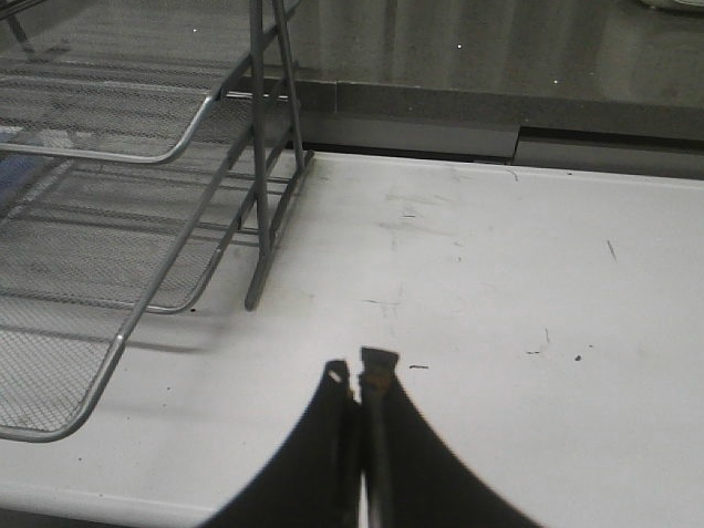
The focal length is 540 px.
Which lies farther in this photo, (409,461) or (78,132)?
(78,132)

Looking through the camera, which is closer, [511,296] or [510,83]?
[511,296]

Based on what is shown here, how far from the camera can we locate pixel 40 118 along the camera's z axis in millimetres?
408

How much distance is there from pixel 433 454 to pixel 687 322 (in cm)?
49.3

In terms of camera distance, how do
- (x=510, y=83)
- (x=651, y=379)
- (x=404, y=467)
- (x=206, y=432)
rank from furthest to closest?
(x=510, y=83), (x=651, y=379), (x=206, y=432), (x=404, y=467)

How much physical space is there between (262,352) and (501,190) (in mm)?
360

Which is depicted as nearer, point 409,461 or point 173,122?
point 409,461

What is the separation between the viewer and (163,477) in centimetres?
35.7

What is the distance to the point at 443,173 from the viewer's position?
67.7cm

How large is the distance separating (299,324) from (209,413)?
10.7 cm

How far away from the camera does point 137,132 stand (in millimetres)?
387

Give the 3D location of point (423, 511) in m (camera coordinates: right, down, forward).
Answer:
(0.008, 0.029, 0.064)

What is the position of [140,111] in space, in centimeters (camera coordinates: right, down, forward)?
(-15.9, -11.5, 40.8)

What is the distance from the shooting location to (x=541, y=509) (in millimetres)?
348

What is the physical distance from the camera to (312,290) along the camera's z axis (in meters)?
0.503

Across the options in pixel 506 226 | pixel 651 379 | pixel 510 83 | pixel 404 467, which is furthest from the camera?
pixel 510 83

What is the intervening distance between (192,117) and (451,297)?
27.0 centimetres

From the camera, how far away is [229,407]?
1.313 ft

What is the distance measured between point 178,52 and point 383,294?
0.970 feet

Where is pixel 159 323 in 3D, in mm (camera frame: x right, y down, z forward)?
(-162, 50, 463)

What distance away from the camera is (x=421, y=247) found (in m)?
0.558

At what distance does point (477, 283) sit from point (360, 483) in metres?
0.430

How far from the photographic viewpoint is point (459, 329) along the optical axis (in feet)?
1.534
